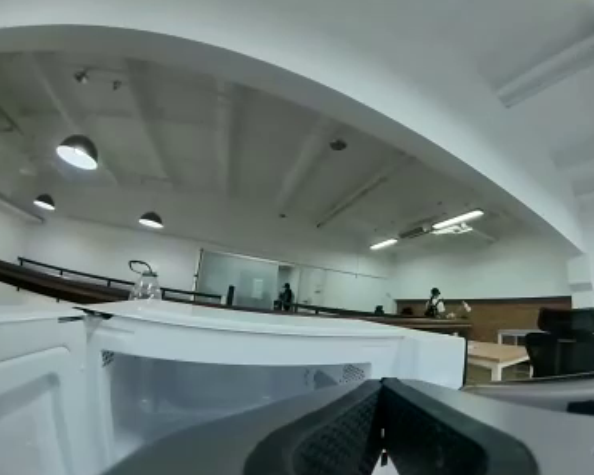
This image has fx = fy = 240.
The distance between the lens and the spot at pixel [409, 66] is 151.5 cm.
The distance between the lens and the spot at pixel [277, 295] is 576.3 cm.
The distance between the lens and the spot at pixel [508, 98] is 180.0 cm.
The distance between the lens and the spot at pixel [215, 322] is 22.5 cm.
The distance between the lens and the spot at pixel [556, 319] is 69.5 cm.
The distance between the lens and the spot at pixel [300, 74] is 117.3 cm.
